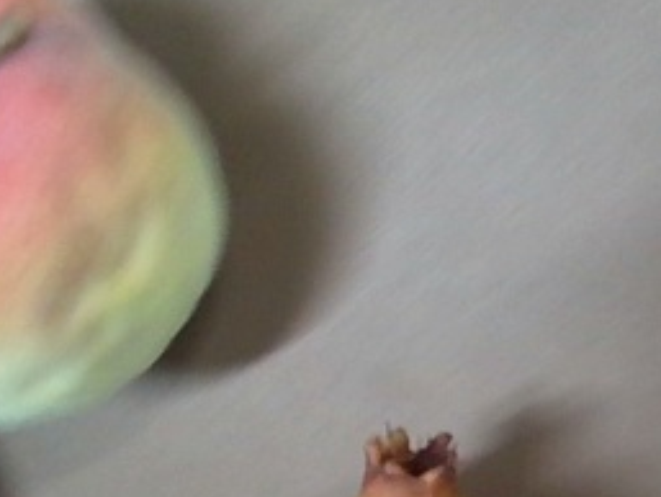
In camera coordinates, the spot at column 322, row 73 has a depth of 8in.
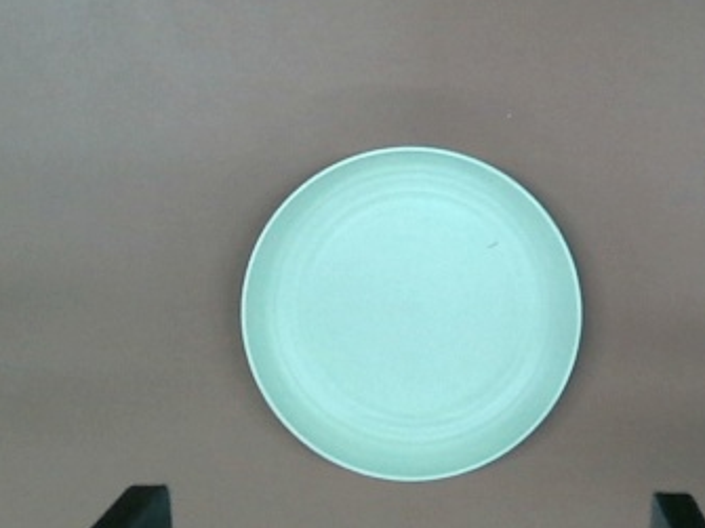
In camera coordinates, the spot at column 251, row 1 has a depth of 22in.
